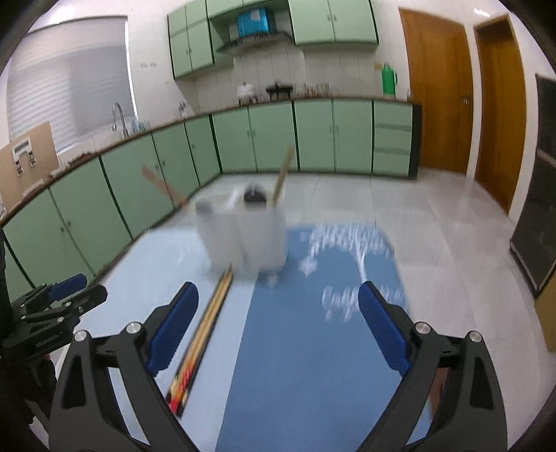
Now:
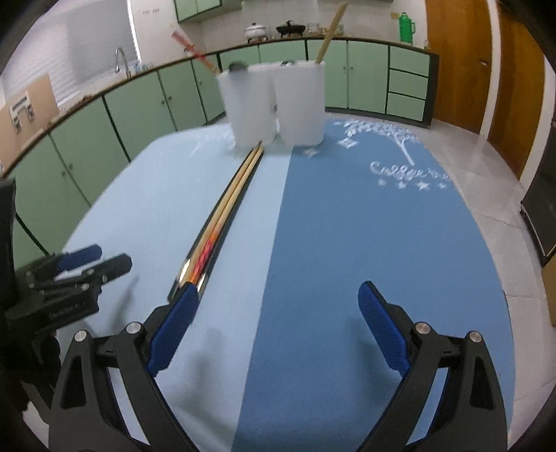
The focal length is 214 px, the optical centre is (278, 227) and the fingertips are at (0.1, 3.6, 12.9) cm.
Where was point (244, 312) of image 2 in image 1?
[213, 418]
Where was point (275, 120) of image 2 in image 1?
[242, 248]
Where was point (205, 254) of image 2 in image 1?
[186, 376]
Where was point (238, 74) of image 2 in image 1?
[207, 215]
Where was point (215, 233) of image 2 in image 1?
[193, 361]
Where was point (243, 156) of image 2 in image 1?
[215, 281]
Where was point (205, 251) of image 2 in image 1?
[187, 374]
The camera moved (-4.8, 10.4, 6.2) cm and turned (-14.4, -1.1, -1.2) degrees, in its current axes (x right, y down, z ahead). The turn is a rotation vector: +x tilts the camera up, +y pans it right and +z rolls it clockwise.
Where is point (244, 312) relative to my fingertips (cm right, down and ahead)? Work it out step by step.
In image 1: (213, 418)
Lens distortion: too large to triangulate
Depth ≈ 14.4 cm
Right of the camera ≈ -2.5 cm
Down from the camera ≈ 6.1 cm
Offset = (right, down, depth) − fingertips = (-2.5, 6.1, 14.4) − (0.1, 3.6, 12.9) = (-2.6, 2.5, 1.5) cm
Between the fingers? no
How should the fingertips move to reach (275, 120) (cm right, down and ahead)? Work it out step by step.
In image 1: (242, 248)
Lens distortion: too large to triangulate
Depth ≈ 29.4 cm
Right of the camera ≈ -0.4 cm
Down from the camera ≈ -16.1 cm
Offset = (right, down, depth) − fingertips = (-0.4, -16.1, 29.4) − (0.1, 3.6, 12.9) = (-0.5, -19.7, 16.5) cm
Between the fingers? no
